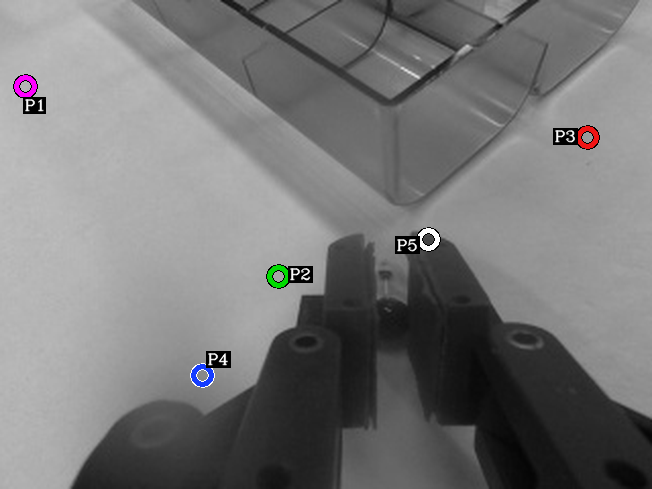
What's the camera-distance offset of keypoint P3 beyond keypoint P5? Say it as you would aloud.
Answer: four centimetres
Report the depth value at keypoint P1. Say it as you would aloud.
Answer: eighteen centimetres
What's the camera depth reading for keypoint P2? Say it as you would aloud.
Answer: twelve centimetres
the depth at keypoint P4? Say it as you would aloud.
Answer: eleven centimetres
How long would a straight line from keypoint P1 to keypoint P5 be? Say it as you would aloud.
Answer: eighteen centimetres
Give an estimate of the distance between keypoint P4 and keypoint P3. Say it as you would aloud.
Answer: thirteen centimetres
